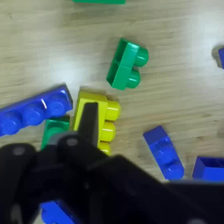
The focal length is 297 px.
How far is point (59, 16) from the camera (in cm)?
38.9
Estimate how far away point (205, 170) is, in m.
0.449
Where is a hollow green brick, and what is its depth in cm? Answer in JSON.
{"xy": [128, 62], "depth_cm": 38.6}
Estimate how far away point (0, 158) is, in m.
0.102
